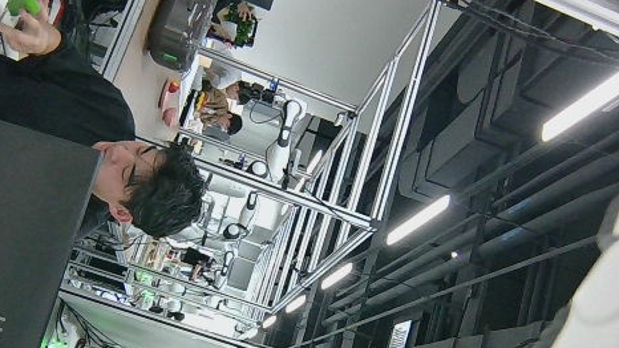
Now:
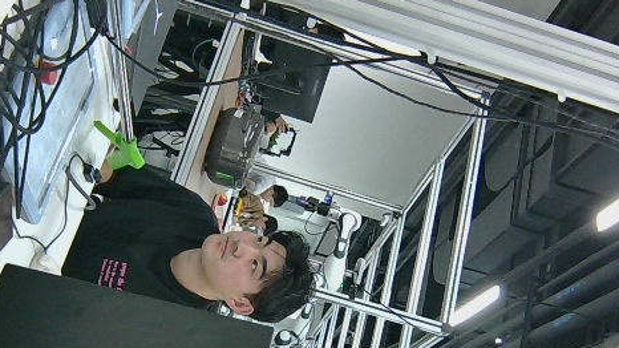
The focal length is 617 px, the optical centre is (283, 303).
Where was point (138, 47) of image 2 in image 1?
out of view
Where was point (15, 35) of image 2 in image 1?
out of view
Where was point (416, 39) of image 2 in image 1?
out of view
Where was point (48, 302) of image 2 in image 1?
out of view
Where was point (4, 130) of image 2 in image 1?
out of view
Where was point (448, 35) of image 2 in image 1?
out of view
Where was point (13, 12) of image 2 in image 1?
out of view
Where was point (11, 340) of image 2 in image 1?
out of view
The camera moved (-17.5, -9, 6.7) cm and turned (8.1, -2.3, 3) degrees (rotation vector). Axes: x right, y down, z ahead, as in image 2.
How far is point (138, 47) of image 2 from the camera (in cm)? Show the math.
Same point in image 1: out of view, so can't triangulate
Estimated depth ≈ 119.0 cm
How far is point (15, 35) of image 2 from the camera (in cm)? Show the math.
Same point in image 1: out of view, so can't triangulate
Estimated depth ≈ 71.1 cm
